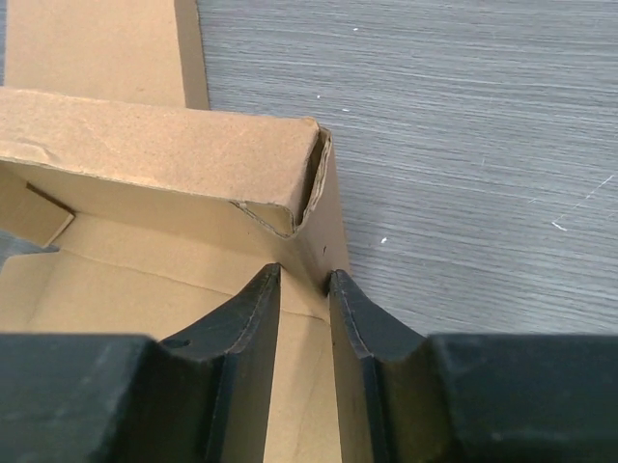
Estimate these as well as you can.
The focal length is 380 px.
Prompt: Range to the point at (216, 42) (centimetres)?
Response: 27.9 centimetres.

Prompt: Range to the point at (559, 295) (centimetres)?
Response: 19.7 centimetres.

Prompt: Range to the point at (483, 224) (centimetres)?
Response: 21.3 centimetres.

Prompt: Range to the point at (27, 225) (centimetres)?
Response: 22.1 centimetres.

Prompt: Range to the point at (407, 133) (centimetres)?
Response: 23.5 centimetres.

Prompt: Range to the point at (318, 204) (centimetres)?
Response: 11.4 centimetres.

